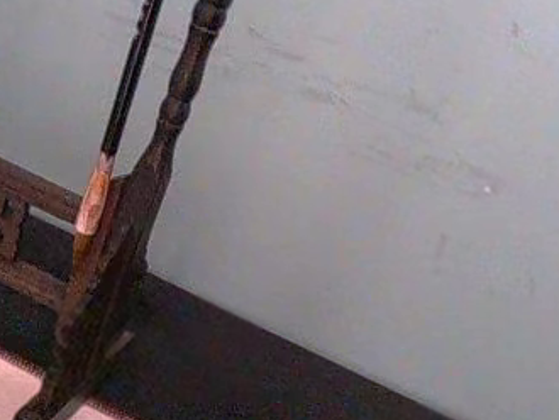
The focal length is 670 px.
the depth at the point at column 448, row 153? Reply in plain English.
Answer: Approximately 418 mm.
Range to the point at column 451, row 410? Reply in plain English.
Answer: About 462 mm.
From this vantage point, how far off is the point at column 353, row 90? Reply in plain English.
Answer: 422 mm from the camera.
Distance from camera: which is greater, the point at column 100, row 187 or the point at column 190, row 348? Reply in plain English.
Answer: Looks like the point at column 190, row 348.
How far is the point at column 485, row 56 from me, looking through this camera? Reply in plain English.
Answer: 399 mm, roughly.
distance the point at column 451, row 410 and the point at column 190, row 348
Reply in plain English.
Answer: Just about 190 mm.
distance from the point at column 100, row 187 to the point at column 485, row 56? Reply in plain English.
Answer: roughly 240 mm
